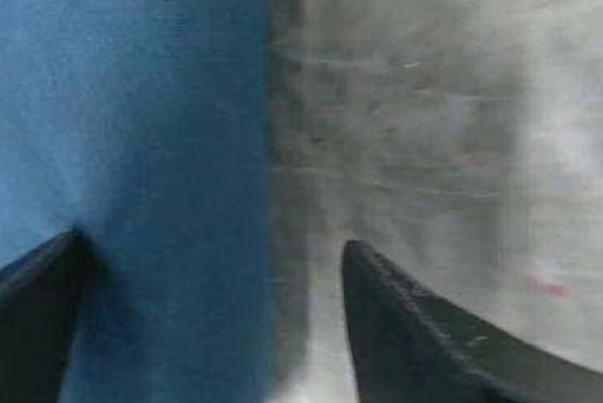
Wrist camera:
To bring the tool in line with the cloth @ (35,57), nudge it left.
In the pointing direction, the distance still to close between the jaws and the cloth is 33 mm.
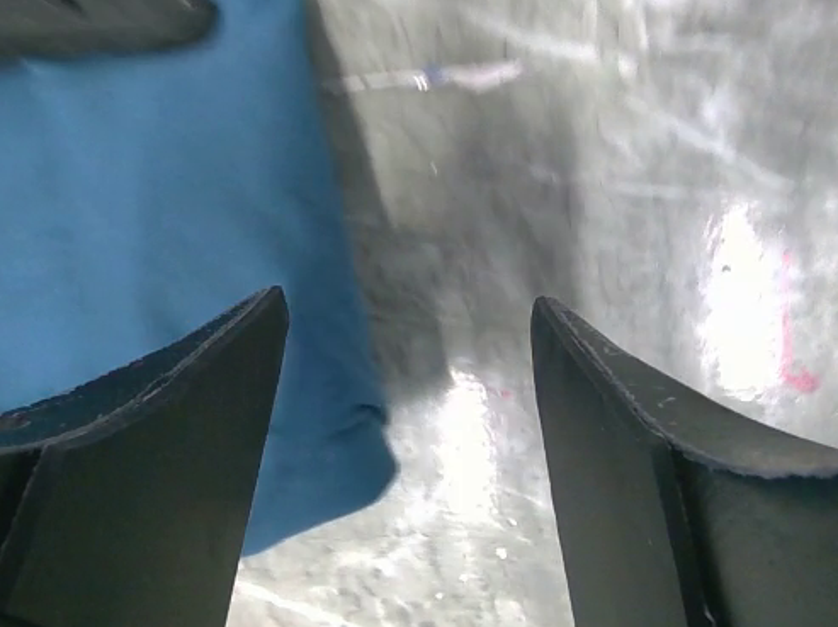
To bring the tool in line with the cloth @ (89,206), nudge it left.
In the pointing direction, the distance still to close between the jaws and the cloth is 62 mm.
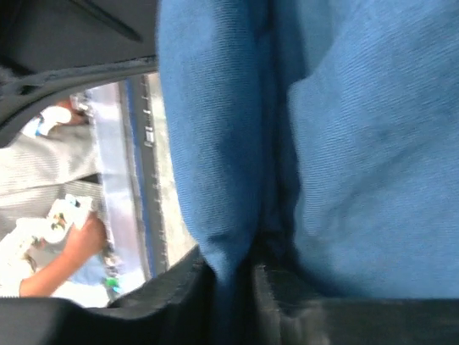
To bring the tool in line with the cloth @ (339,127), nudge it right.
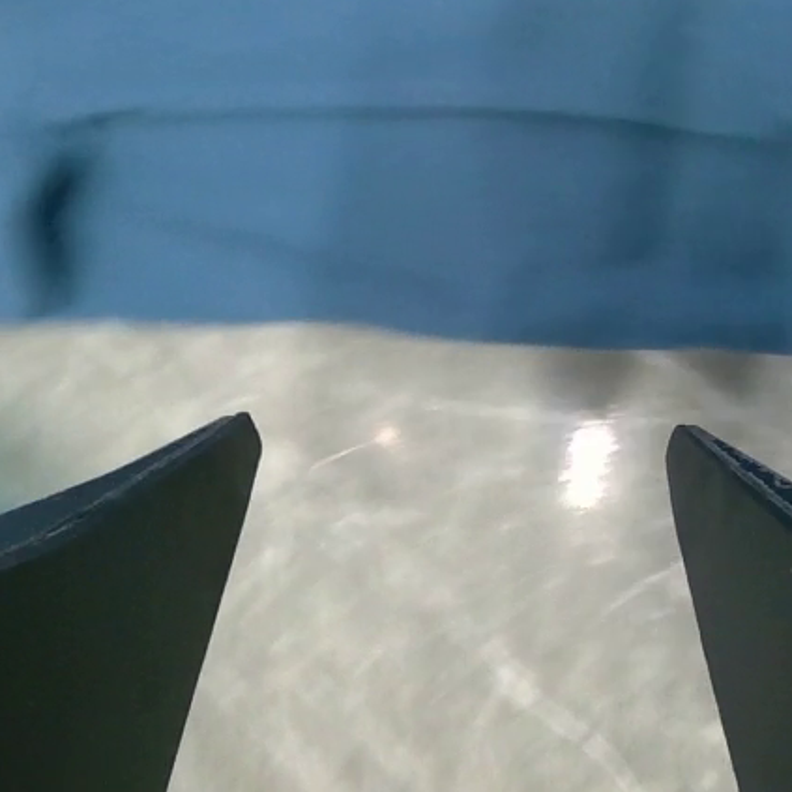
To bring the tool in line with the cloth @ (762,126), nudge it right.
